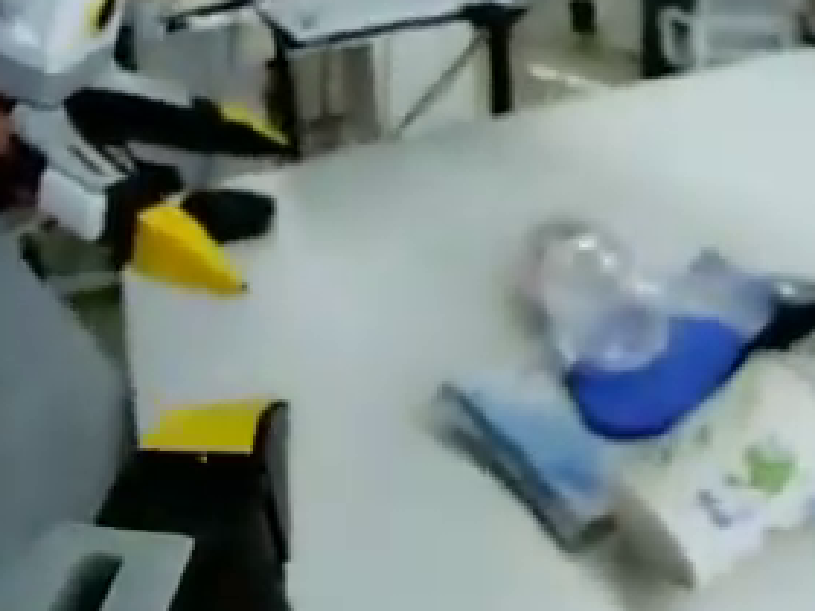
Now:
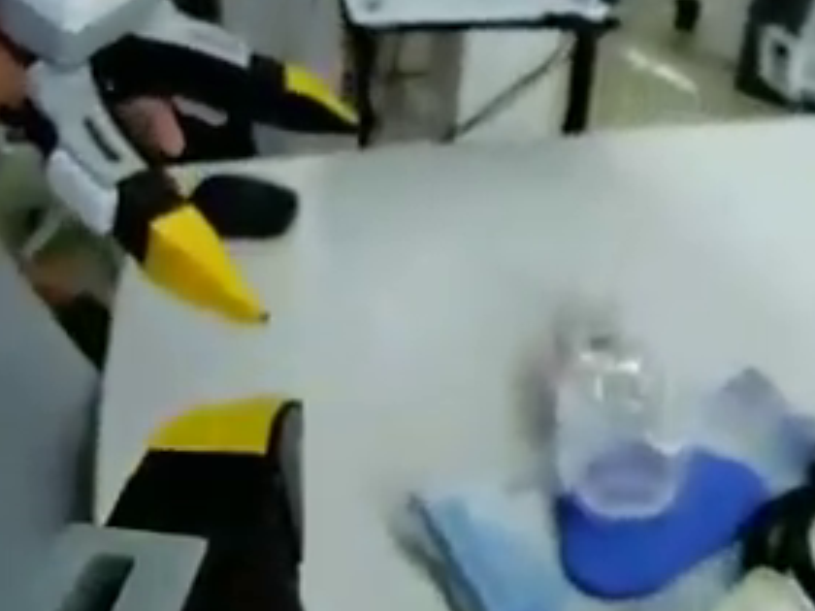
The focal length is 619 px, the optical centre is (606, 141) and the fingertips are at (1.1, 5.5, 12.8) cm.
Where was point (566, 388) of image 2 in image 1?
[550, 287]
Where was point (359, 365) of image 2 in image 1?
[361, 314]
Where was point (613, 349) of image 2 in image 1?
[583, 233]
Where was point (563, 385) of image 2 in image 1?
[546, 286]
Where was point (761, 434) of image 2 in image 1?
[727, 296]
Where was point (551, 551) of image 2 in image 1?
[572, 412]
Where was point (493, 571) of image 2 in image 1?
[527, 432]
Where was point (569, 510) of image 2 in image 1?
[577, 380]
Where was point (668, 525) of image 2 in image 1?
[666, 370]
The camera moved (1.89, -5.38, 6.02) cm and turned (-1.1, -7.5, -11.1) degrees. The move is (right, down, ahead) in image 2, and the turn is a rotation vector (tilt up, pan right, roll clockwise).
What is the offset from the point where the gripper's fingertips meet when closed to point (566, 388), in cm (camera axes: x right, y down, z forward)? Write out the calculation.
In image 1: (550, 287)
Lens distortion: too large to triangulate
Depth ≈ 28.2 cm
Right of the camera ≈ -2.0 cm
Down from the camera ≈ 12.0 cm
Offset = (right, down, depth) − fingertips = (-2.0, 12.0, 28.2) − (1.1, 5.5, 12.8) = (-3.1, 6.5, 15.4) cm
Is that point where the fingertips would close? no
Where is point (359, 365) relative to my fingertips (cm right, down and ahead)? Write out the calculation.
In image 1: (361, 314)
Lens distortion: too large to triangulate
Depth ≈ 31.8 cm
Right of the camera ≈ -14.2 cm
Down from the camera ≈ 12.9 cm
Offset = (right, down, depth) − fingertips = (-14.2, 12.9, 31.8) − (1.1, 5.5, 12.8) = (-15.3, 7.4, 19.0) cm
Is that point where the fingertips would close? no
